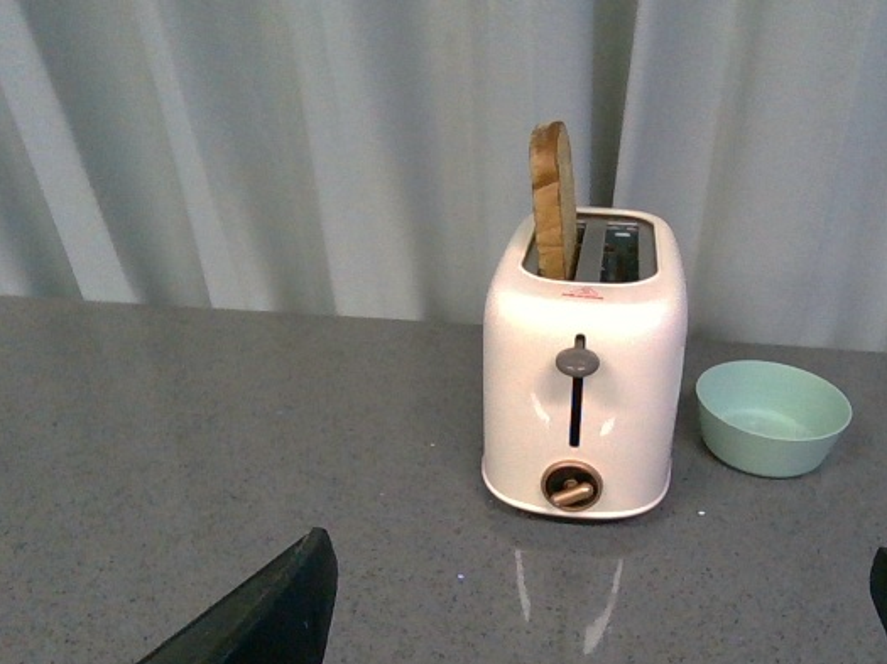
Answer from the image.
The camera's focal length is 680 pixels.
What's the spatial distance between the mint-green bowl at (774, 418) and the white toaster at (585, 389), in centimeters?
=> 26.1 centimeters.
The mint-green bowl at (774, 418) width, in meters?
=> 0.115 meters.
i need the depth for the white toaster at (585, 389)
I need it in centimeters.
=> 39.3 centimeters.
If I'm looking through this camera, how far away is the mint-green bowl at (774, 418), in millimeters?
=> 583 millimeters.
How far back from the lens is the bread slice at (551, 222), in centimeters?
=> 42.7 centimeters.
